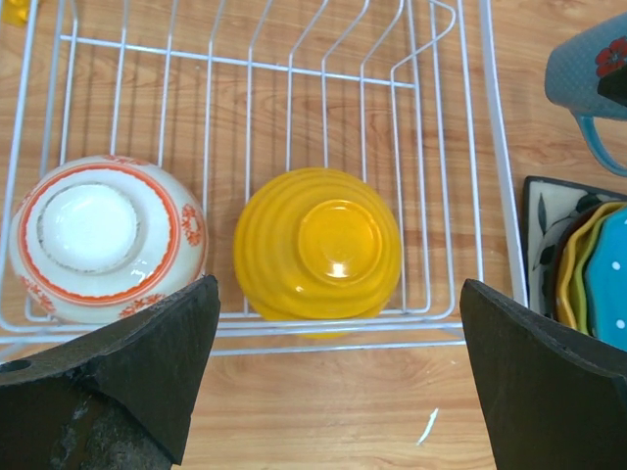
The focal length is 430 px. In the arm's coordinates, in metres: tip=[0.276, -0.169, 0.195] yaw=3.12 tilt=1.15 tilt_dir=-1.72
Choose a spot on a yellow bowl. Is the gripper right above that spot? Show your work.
Yellow bowl: pixel (316, 257)
Going straight down, the gripper lands at: (281, 313)
Offset right in the picture ≈ 0.016 m
Offset up in the picture ≈ 0.033 m
Picture right, in the arm's axes = (cos(yaw), sin(yaw)) = (cos(3.12), sin(3.12)) = (-1.000, 0.022)
Picture up, in the arm's axes = (-sin(yaw), cos(yaw)) = (-0.022, -1.000)
Move = offset right * picture right + offset up * picture up = 0.016 * (-1.000, 0.022) + 0.033 * (-0.022, -1.000) = (-0.017, -0.033) m
New position = tip + move = (0.276, -0.169) + (-0.017, -0.033) = (0.259, -0.202) m
Distance to move = sqrt((-0.017)^2 + (-0.033)^2) = 0.037 m
Lined up (within 0.02 m)? 0.037 >= 0.02, so no
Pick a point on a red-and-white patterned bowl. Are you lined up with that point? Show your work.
Red-and-white patterned bowl: pixel (106, 247)
Going straight down, the gripper lands at: (281, 313)
Offset right in the picture ≈ -0.099 m
Offset up in the picture ≈ 0.028 m
Picture right, in the arm's axes = (cos(yaw), sin(yaw)) = (cos(3.12), sin(3.12)) = (-1.000, 0.022)
Picture up, in the arm's axes = (-sin(yaw), cos(yaw)) = (-0.022, -1.000)
Move = offset right * picture right + offset up * picture up = -0.099 * (-1.000, 0.022) + 0.028 * (-0.022, -1.000) = (0.098, -0.030) m
New position = tip + move = (0.276, -0.169) + (0.098, -0.030) = (0.374, -0.199) m
Distance to move = sqrt(0.098^2 + (-0.030)^2) = 0.102 m
Lined up (within 0.02 m)? 0.102 >= 0.02, so no
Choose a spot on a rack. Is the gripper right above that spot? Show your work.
Rack: pixel (291, 83)
Going straight down, the gripper lands at: (281, 313)
Offset right in the picture ≈ 0.005 m
Offset up in the picture ≈ 0.195 m
Picture right, in the arm's axes = (cos(yaw), sin(yaw)) = (cos(3.12), sin(3.12)) = (-1.000, 0.022)
Picture up, in the arm's axes = (-sin(yaw), cos(yaw)) = (-0.022, -1.000)
Move = offset right * picture right + offset up * picture up = 0.005 * (-1.000, 0.022) + 0.195 * (-0.022, -1.000) = (-0.009, -0.195) m
New position = tip + move = (0.276, -0.169) + (-0.009, -0.195) = (0.267, -0.364) m
Distance to move = sqrt((-0.009)^2 + (-0.195)^2) = 0.195 m
Lined up (within 0.02 m)? 0.195 >= 0.02, so no
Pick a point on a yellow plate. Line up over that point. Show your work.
Yellow plate: pixel (608, 208)
Going straight down, the gripper lands at: (281, 313)
Offset right in the picture ≈ 0.285 m
Offset up in the picture ≈ 0.100 m
Picture right, in the arm's axes = (cos(yaw), sin(yaw)) = (cos(3.12), sin(3.12)) = (-1.000, 0.022)
Picture up, in the arm's axes = (-sin(yaw), cos(yaw)) = (-0.022, -1.000)
Move = offset right * picture right + offset up * picture up = 0.285 * (-1.000, 0.022) + 0.100 * (-0.022, -1.000) = (-0.287, -0.094) m
New position = tip + move = (0.276, -0.169) + (-0.287, -0.094) = (-0.011, -0.263) m
Distance to move = sqrt((-0.287)^2 + (-0.094)^2) = 0.302 m
Already lined up (within 0.02 m)? 0.302 >= 0.02, so no
